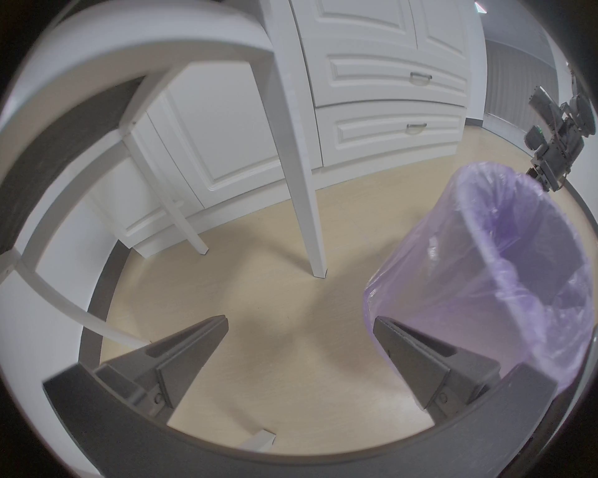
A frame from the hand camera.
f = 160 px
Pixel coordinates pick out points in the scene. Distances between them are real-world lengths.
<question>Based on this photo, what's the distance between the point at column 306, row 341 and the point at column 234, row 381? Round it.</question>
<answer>16 cm</answer>
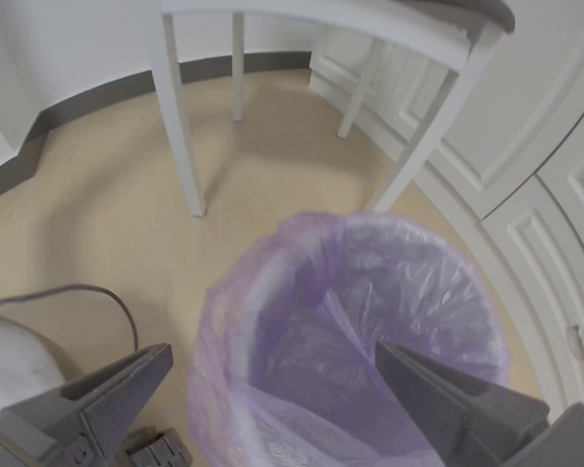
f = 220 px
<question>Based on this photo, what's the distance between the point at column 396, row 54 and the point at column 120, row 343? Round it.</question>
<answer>89 cm</answer>
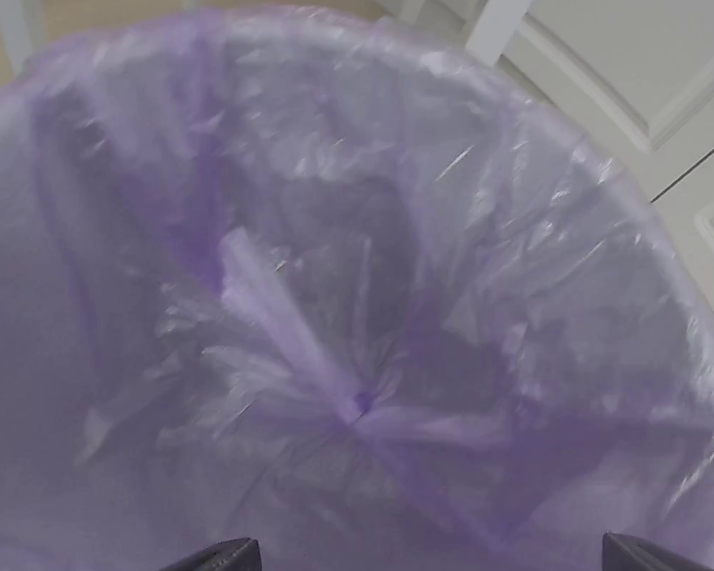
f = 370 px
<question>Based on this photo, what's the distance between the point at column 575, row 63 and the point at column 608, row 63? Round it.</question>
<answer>5 cm</answer>
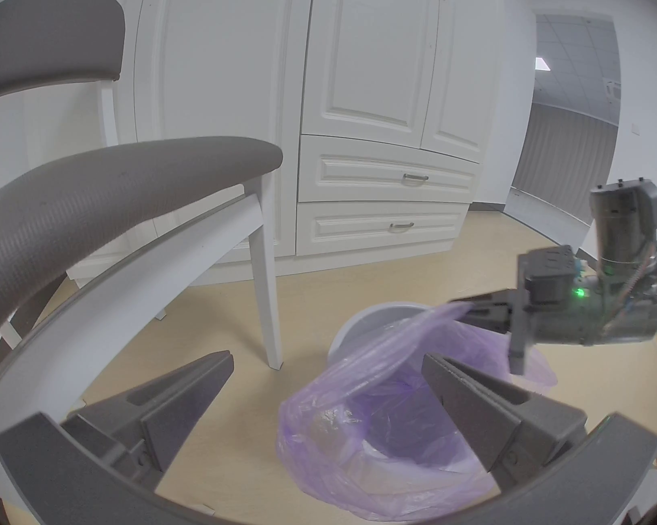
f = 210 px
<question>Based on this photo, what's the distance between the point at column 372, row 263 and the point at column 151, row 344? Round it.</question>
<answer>78 cm</answer>
